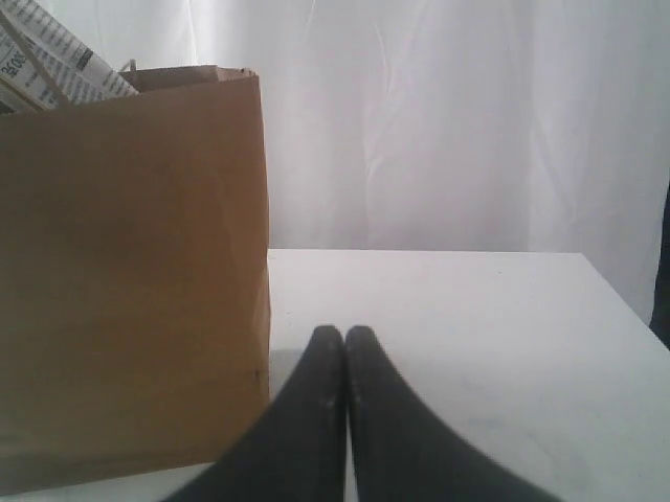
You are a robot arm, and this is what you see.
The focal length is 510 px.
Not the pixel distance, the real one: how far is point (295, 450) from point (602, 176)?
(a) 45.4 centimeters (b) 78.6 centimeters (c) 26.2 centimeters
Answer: b
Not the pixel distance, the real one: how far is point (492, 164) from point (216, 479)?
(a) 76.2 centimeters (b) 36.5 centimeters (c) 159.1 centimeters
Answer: a
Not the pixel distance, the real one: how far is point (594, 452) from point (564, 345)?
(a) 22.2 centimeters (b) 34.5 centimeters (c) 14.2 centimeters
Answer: c
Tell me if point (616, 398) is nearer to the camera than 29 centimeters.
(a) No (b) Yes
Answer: a
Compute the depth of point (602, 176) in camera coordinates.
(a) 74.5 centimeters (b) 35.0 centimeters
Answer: a
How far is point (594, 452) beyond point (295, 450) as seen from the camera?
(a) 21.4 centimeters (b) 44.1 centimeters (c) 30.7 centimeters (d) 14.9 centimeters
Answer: c
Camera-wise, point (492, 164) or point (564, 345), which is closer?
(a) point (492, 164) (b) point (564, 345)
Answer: b
